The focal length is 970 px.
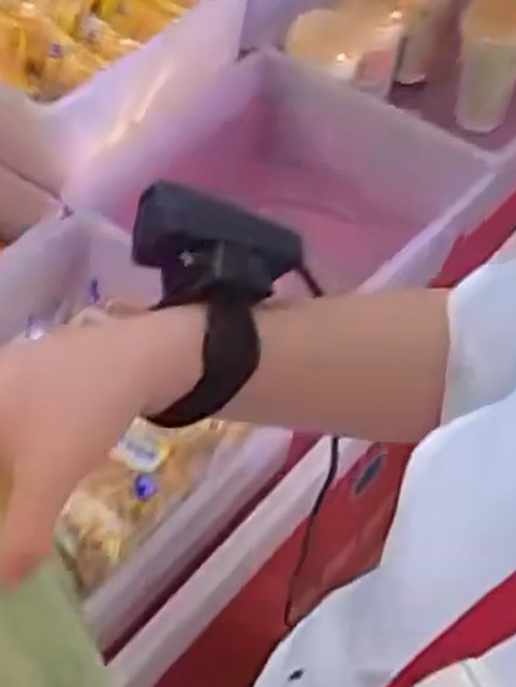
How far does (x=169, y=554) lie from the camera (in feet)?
2.358

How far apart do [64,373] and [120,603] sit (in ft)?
1.246

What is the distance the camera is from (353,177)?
1.096 m

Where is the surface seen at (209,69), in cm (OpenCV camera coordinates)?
(-4.9, -26.2, 95.6)

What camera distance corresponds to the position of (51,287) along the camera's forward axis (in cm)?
86.9

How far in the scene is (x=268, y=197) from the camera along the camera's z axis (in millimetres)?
1080

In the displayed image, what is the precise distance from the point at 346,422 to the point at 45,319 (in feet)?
1.571

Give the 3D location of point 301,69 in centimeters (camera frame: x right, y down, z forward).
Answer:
(4.1, -27.4, 100.8)

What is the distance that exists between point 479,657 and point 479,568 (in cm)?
2.9

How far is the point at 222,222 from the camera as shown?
15.82 inches

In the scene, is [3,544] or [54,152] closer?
[3,544]

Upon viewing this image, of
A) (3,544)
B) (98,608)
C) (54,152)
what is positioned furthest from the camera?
(54,152)

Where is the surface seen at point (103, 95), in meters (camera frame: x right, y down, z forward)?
(-0.143, -0.225, 0.900)

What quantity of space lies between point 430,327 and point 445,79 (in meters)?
0.817

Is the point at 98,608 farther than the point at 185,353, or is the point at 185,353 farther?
the point at 98,608

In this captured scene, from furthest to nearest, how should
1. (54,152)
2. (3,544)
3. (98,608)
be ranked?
1. (54,152)
2. (98,608)
3. (3,544)

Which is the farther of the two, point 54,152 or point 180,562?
point 54,152

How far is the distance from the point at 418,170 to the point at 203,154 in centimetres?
25.6

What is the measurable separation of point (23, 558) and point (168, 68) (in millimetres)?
659

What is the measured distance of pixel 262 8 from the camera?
105.3 cm

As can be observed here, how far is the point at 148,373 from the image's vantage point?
15.02 inches

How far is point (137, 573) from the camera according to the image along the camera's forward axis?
0.689 m

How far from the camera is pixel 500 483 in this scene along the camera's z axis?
0.299 meters
